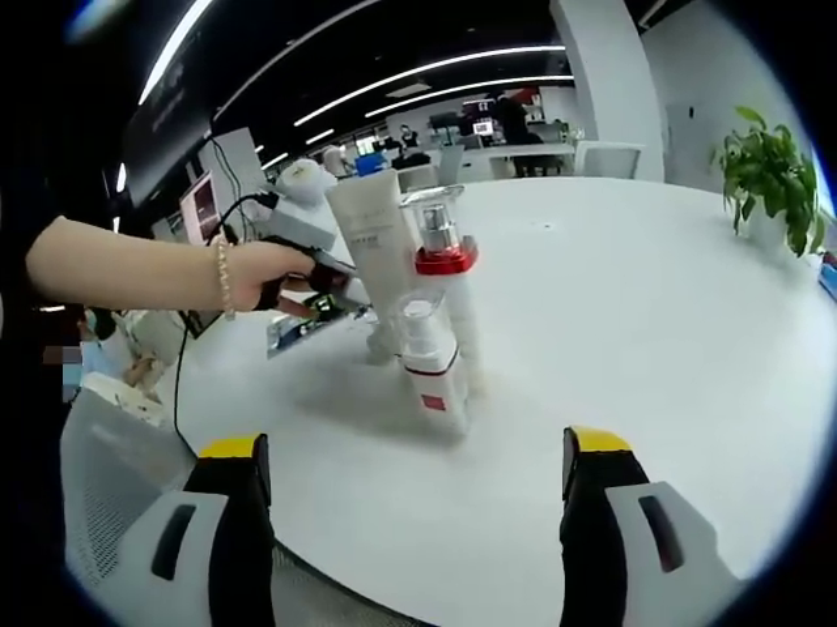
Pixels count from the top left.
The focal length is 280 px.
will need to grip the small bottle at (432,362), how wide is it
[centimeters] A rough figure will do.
3cm
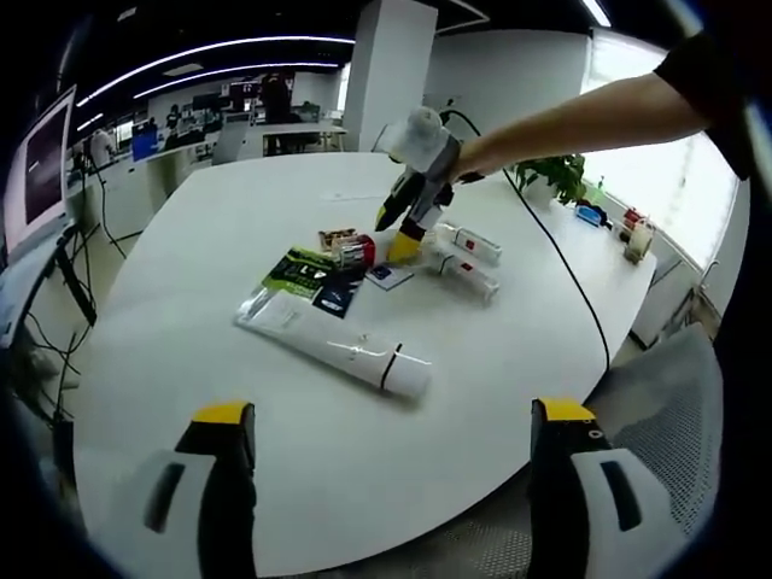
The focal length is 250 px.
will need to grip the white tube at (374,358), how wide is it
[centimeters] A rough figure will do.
4cm
